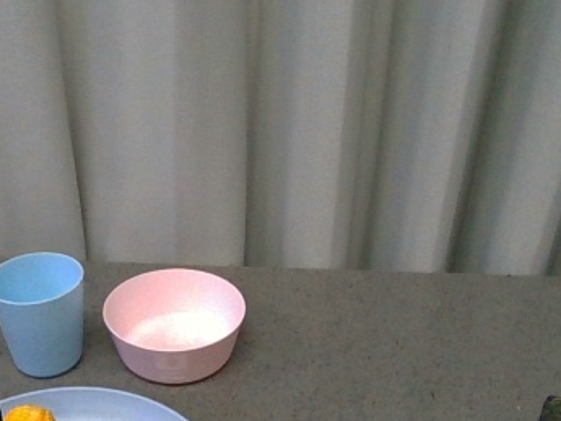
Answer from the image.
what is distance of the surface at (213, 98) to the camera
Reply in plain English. 618 millimeters, roughly.
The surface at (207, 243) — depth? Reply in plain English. Depth: 683 millimeters.
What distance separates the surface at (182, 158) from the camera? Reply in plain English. About 630 millimeters.
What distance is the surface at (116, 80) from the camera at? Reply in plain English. About 607 millimeters from the camera.
